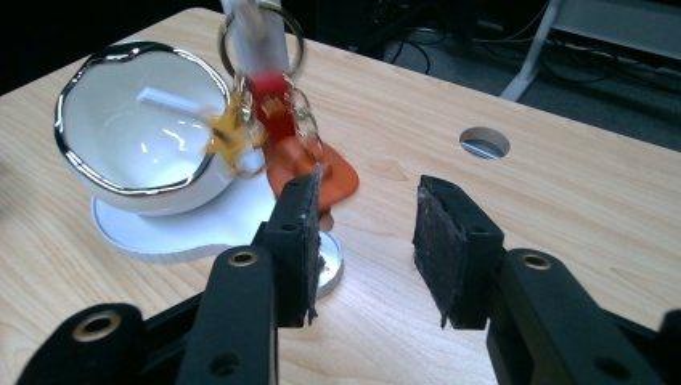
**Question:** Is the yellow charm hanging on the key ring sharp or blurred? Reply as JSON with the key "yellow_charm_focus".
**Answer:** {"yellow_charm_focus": "blurred"}

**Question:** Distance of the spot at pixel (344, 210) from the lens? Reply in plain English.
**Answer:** The spot at pixel (344, 210) sits about 308 mm away.

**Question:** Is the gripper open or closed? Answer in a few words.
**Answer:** It is open.

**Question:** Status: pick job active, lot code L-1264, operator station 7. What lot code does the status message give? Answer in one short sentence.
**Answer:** The lot code is L-1264.

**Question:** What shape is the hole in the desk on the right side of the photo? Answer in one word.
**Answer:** Round

